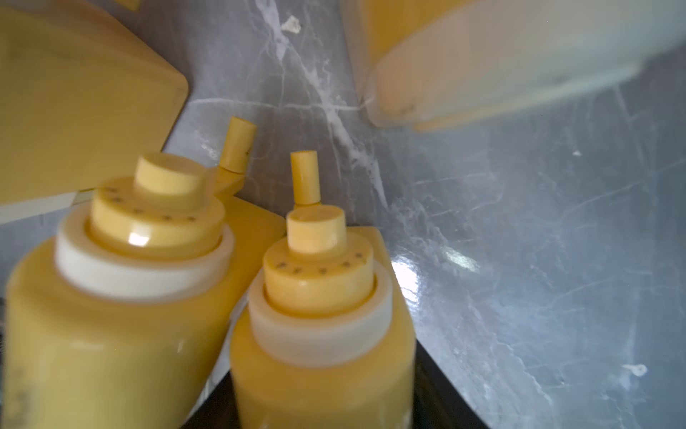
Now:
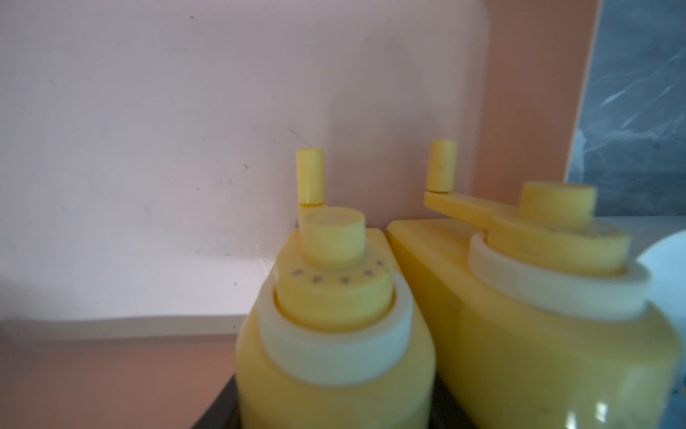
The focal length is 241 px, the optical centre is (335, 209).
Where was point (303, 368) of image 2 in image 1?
moved
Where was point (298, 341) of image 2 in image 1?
moved
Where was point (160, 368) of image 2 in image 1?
out of view
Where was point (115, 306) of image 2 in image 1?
out of view
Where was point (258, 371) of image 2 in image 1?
moved
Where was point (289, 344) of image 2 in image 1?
moved
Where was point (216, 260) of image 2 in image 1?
out of view
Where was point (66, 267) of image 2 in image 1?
out of view
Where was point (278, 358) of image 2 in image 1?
moved
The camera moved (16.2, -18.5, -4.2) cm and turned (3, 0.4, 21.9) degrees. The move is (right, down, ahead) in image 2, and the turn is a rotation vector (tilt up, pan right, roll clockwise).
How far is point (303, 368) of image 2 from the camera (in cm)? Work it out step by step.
Match in image 1: it moved, so can't triangulate
Depth by eye: about 4.8 cm
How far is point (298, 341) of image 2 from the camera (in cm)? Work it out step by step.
Match in image 1: it moved, so can't triangulate
Depth by eye: about 4.9 cm
